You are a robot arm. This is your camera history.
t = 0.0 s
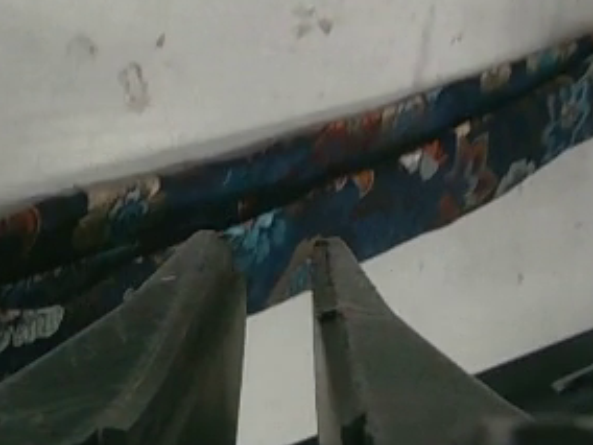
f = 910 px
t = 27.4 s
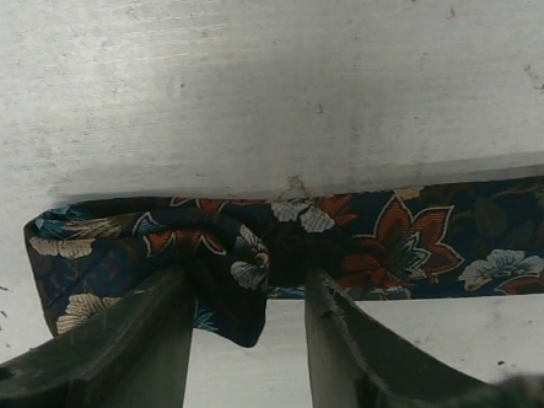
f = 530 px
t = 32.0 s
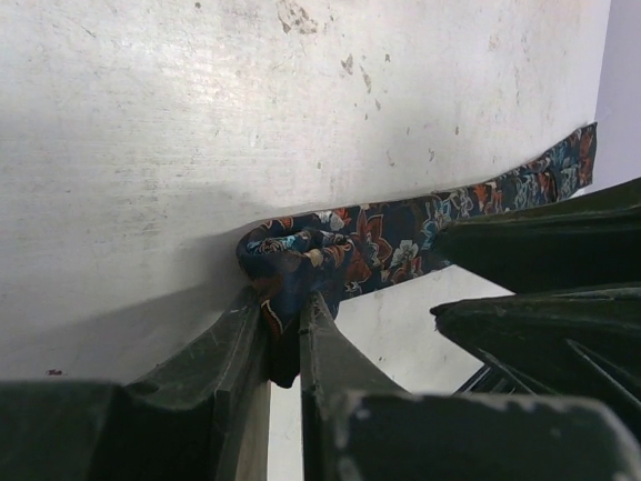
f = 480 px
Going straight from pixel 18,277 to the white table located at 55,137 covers 34 millimeters.
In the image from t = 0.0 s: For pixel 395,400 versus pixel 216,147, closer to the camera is pixel 395,400.
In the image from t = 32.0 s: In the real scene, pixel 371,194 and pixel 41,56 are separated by 154 millimeters, point to point.
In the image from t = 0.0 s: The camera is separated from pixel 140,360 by 92 millimeters.
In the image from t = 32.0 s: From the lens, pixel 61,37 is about 110 millimeters away.
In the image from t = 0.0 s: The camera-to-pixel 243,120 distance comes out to 229 millimeters.
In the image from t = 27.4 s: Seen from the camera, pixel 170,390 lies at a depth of 117 millimeters.
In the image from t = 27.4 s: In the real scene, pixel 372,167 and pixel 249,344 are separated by 64 millimeters, point to point.
